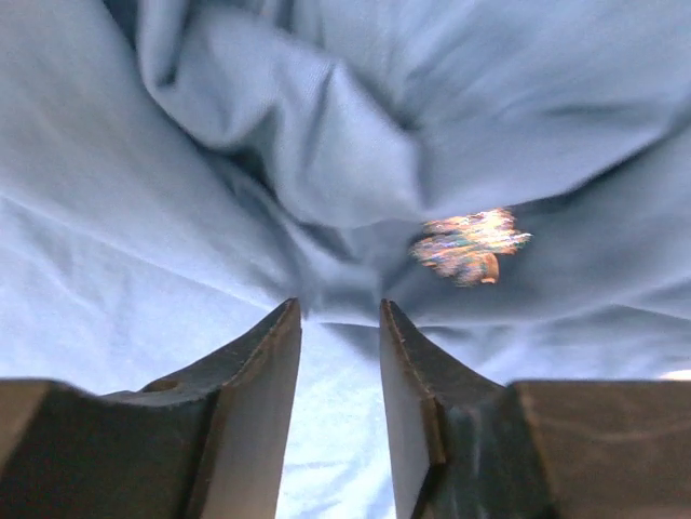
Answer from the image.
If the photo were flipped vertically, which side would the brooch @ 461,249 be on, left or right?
right
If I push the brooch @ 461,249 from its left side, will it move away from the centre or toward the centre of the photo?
away from the centre
